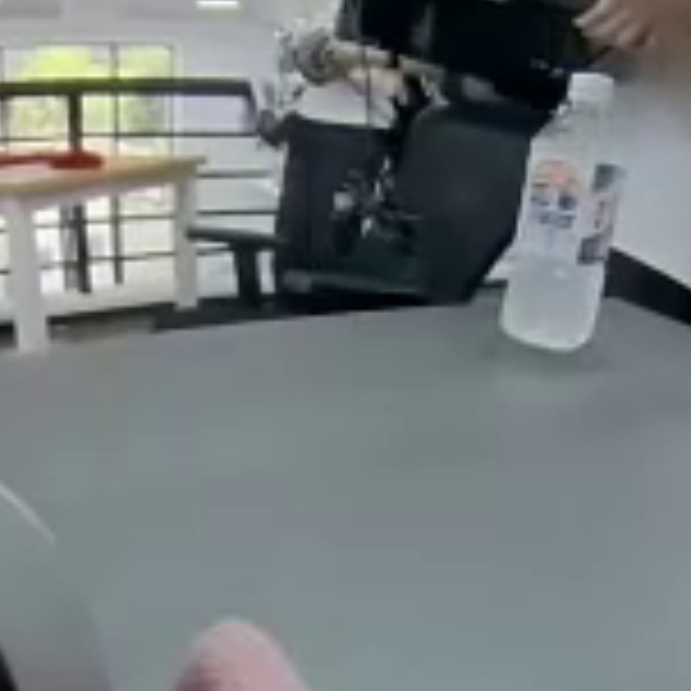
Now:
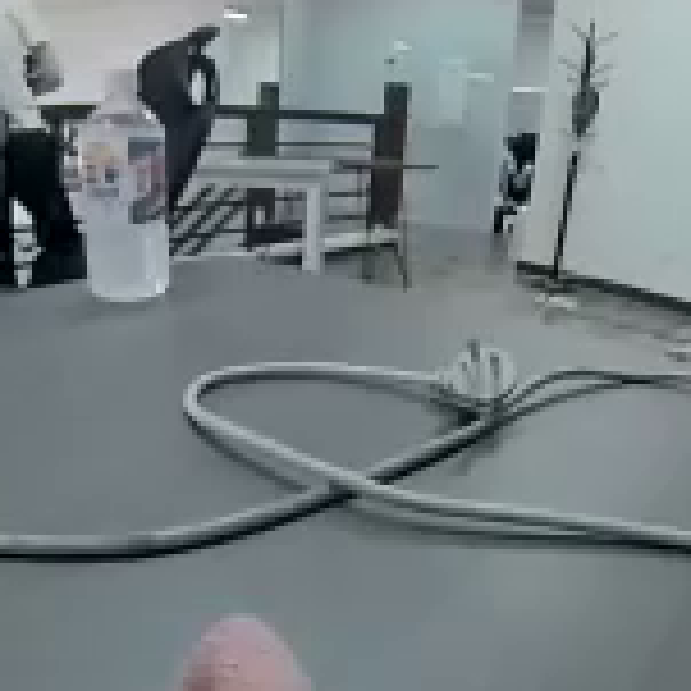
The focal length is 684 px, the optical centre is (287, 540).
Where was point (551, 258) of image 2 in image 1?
out of view
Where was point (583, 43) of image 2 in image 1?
out of view
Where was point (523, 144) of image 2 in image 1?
out of view
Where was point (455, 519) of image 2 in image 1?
out of view
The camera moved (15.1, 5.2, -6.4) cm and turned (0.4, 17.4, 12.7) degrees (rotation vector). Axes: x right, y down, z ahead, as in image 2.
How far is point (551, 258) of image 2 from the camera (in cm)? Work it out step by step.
In image 1: out of view, so can't triangulate
Depth by eye ~ 473.7 cm
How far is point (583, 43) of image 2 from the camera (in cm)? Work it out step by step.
In image 1: out of view, so can't triangulate
Depth by eye ~ 389.2 cm
